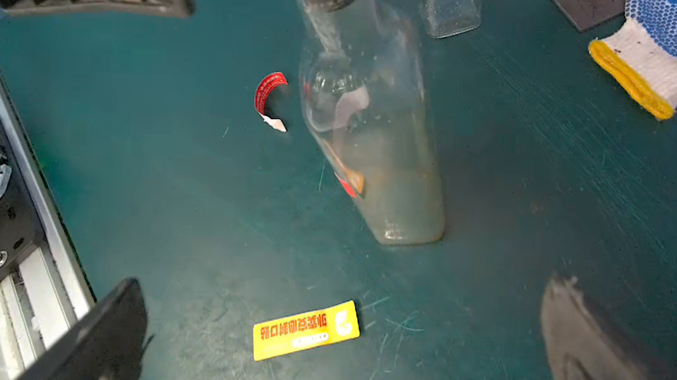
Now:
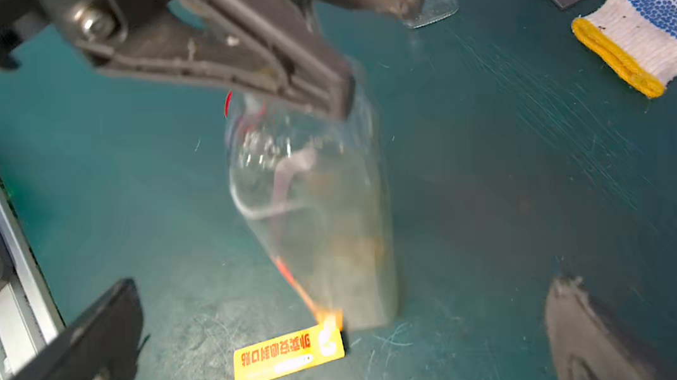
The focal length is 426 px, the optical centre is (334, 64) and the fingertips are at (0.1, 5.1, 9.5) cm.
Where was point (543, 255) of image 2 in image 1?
[550, 256]
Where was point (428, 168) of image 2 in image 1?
[445, 169]
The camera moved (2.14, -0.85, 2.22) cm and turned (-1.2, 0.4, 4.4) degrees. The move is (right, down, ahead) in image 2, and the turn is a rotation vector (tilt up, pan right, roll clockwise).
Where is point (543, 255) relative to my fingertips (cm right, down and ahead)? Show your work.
Match in image 1: (550, 256)
Lens distortion: small
Corrected for the turn = (550, 256) rotated by (1.2, -0.4, -4.4) degrees = (558, 228)
Parallax in y = 228 - 255 = -27 px
Pixels from centre = 228 - 64 = 164 px
Depth = (focal length · move down - pixels from centre · move ahead) / parallax = (426 · (-0.85) - 164 · 2.22) / (-27) = (-362.1 - 364.08) / (-27) = -726.18 / (-27) = 26.9 cm
Right of the camera ≈ 13.3 cm
Down from the camera ≈ 11.3 cm
From the fingertips = (right, down, depth) - fingertips = (13.3, 11.3, 26.9) - (0.1, 5.1, 9.5) = (13.2, 6.2, 17.4) cm
Between the fingers? no
